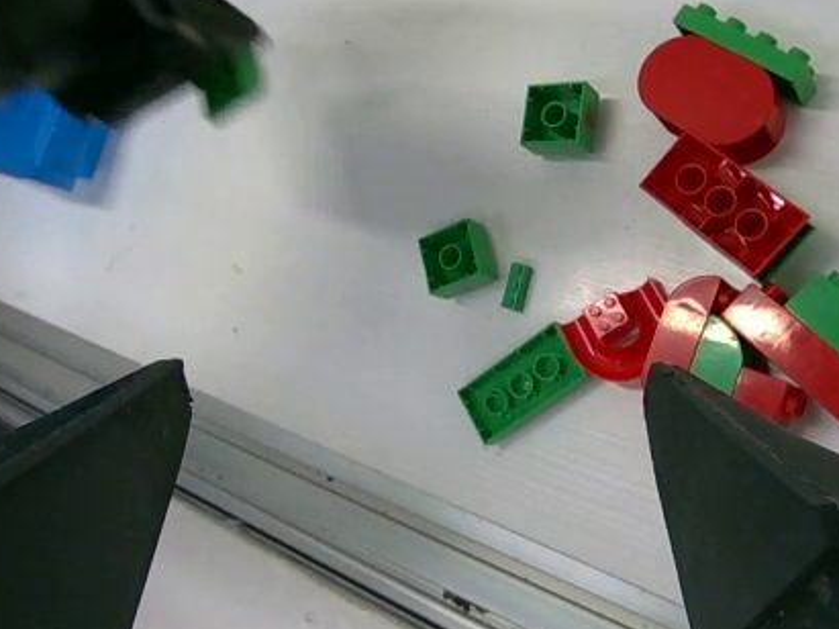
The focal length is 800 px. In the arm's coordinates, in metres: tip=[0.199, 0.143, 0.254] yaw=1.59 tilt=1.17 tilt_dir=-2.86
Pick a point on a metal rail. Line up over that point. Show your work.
Metal rail: pixel (386, 521)
Where the gripper would land: (730, 425)
Offset right in the picture ~ -0.187 m
Offset up in the picture ~ -0.047 m
Picture right, in the arm's axes = (cos(yaw), sin(yaw)) = (cos(1.59), sin(1.59)) = (-0.019, 1.000)
Picture up, in the arm's axes = (-sin(yaw), cos(yaw)) = (-1.000, -0.019)
Move = offset right * picture right + offset up * picture up = -0.187 * (-0.019, 1.000) + (-0.047) * (-1.000, -0.019) = (0.051, -0.186) m
New position = tip + move = (0.199, 0.143) + (0.051, -0.186) = (0.250, -0.043) m
Distance to move = sqrt(0.051**2 + (-0.186)**2) = 0.193 m
Lined up already (within 0.02 m)? 0.193 >= 0.02, so no
